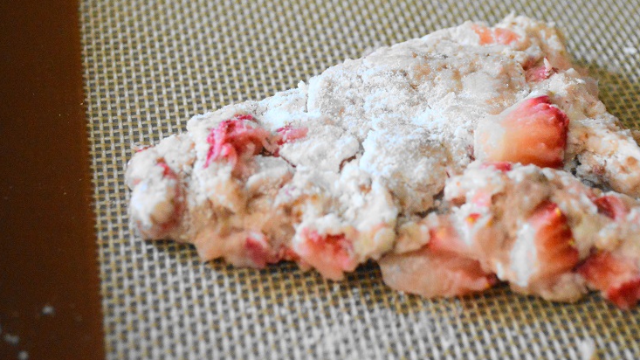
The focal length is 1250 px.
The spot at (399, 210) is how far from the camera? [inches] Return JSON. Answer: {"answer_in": 9.1}
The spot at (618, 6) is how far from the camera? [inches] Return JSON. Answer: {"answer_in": 11.7}
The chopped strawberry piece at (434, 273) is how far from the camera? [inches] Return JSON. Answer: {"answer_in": 9.0}
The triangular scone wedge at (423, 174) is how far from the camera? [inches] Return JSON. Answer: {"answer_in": 9.2}
